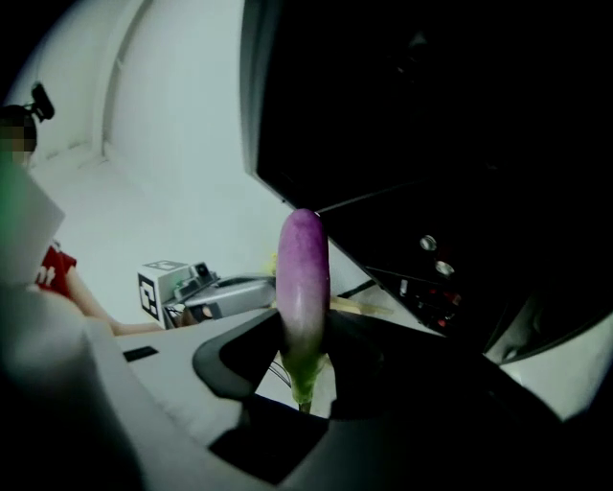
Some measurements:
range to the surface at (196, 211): 33.9 in
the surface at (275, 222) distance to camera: 33.9 in
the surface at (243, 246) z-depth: 39.9 in
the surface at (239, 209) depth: 32.7 in
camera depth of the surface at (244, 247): 40.1 in
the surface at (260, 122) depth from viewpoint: 5.2 in
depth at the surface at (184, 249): 33.7 in
